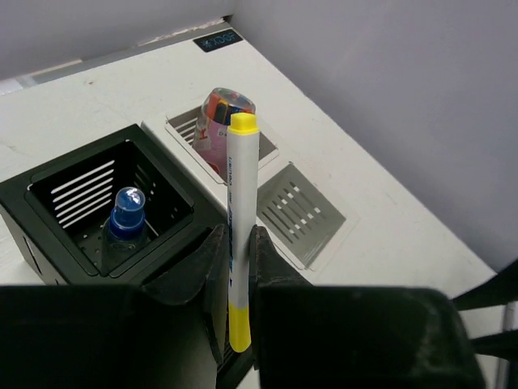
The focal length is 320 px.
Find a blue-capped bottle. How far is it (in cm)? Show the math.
Pixel: (125, 231)
Edge pixels: (103, 230), (146, 233)
Size in the image = sqrt((146 - 103)^2 + (233 - 230)^2) = 43 px
Physical size ≈ 2.9 cm
Depth = focal length * physical size / size in the image = 320 * 2.9 / 43 = 21.6 cm
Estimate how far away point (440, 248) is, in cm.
53.7
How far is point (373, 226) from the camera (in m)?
0.496
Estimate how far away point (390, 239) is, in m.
0.497
